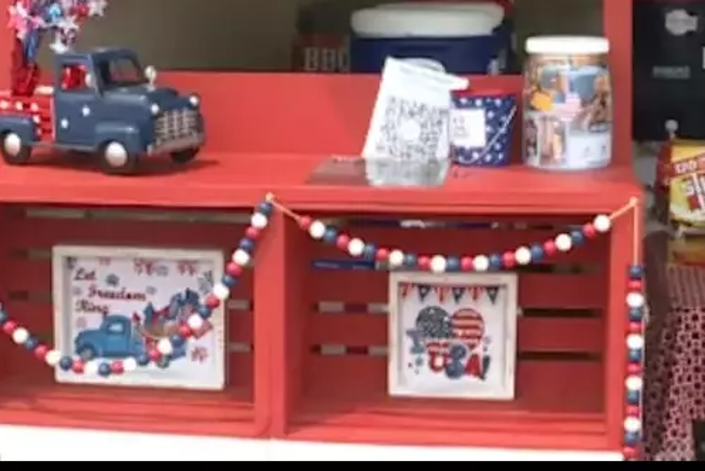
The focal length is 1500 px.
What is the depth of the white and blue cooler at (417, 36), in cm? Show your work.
Edge pixels: (349, 36), (505, 39)
Actual span: about 19.9 cm
Apparent span = sqrt((505 - 349)^2 + (39 - 36)^2) = 156 px
Depth = focal length * actual span / apparent span = 1500 * 19.9 / 156 = 191.3 cm
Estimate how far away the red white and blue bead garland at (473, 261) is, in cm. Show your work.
Edge pixels: (271, 204), (634, 206)
Actual span: about 36.5 cm
Apparent span = sqrt((634 - 271)^2 + (206 - 204)^2) = 363 px
Depth = focal length * actual span / apparent span = 1500 * 36.5 / 363 = 150.8 cm
